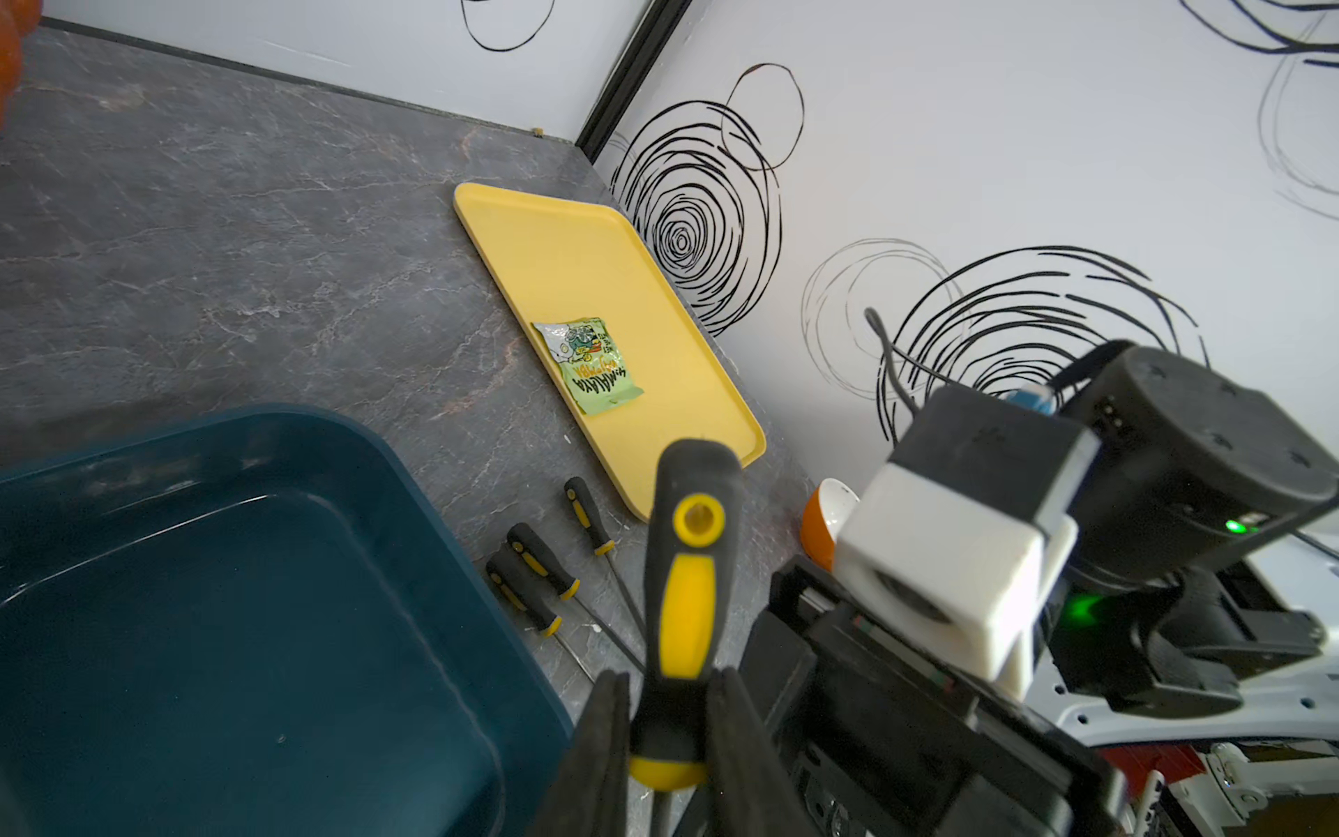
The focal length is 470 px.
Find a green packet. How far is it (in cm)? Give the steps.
Pixel: (591, 363)
Opposite edges: (565, 323), (614, 408)
Apparent span = √((614 - 565)² + (408 - 323)²) = 98 px
Real span ≈ 9.4 cm
Distance = focal length × real span / apparent span = 470 × 9.4 / 98 = 45.1 cm
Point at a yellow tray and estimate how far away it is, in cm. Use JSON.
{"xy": [579, 239], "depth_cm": 57.8}
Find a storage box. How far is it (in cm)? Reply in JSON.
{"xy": [239, 623], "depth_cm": 22.2}
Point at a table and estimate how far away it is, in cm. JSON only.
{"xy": [216, 218], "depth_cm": 31.5}
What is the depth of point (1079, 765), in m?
0.118
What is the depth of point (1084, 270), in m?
0.509
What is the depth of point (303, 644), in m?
0.234
